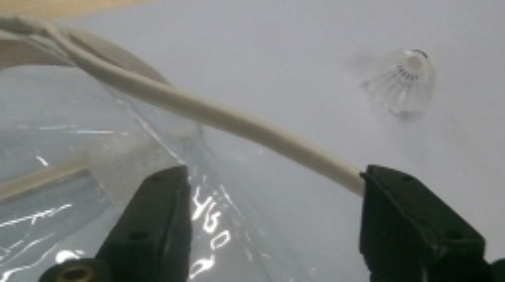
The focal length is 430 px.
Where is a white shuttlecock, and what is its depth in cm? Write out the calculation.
Location: (400, 88)
Opposite edges: (386, 63), (427, 104)
Span in pixels = sqrt((427 - 386)**2 + (104 - 63)**2) = 58 px
Physical span ~ 6.0 cm
Depth = focal length * physical span / span in pixels = 430 * 6.0 / 58 = 44.5 cm
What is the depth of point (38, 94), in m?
0.335
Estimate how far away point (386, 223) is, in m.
0.087
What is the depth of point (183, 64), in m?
0.384
